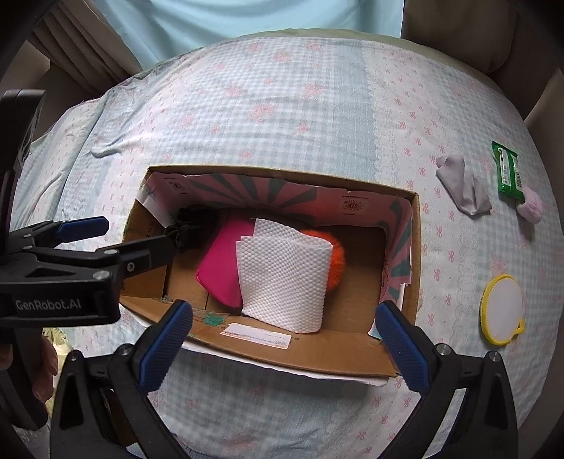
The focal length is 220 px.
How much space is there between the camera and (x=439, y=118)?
255 mm

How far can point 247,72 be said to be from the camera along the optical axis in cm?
34.4

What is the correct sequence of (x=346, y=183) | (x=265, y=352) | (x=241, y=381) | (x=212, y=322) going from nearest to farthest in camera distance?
(x=265, y=352)
(x=346, y=183)
(x=212, y=322)
(x=241, y=381)

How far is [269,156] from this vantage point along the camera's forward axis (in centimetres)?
29.0

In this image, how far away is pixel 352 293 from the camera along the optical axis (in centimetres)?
22.7

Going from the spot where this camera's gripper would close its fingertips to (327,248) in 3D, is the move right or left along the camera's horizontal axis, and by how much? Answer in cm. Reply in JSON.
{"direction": "right", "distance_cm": 3.9}

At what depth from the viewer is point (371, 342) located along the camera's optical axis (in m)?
0.183

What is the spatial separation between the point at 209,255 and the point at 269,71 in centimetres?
37.5

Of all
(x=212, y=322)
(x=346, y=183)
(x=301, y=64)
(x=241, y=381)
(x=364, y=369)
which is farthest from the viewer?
(x=301, y=64)

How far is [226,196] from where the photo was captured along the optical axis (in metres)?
0.240

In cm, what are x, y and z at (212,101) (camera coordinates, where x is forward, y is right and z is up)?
(34.3, -13.6, 27.0)

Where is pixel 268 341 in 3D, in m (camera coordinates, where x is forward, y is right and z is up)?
(0.172, -0.012, -0.088)

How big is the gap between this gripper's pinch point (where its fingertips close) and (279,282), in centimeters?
7.5

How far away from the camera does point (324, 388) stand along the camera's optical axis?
0.671 ft

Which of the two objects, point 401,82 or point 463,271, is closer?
point 463,271

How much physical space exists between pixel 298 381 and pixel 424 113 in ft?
1.462

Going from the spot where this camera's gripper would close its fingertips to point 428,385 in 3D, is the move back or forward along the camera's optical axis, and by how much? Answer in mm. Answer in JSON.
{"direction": "back", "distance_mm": 79}

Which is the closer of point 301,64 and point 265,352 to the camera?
point 265,352

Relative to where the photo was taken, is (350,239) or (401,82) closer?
(350,239)

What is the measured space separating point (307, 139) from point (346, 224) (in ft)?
0.456

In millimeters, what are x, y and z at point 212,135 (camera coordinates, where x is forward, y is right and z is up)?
(320, -117, 176)

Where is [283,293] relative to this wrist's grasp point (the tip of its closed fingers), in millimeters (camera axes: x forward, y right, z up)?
(73, 1, -15)

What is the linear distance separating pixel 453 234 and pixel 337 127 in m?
0.223

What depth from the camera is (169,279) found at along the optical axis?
0.876 ft

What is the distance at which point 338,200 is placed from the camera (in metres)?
0.191

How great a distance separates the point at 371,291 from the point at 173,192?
264 mm

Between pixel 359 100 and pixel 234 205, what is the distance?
0.263m
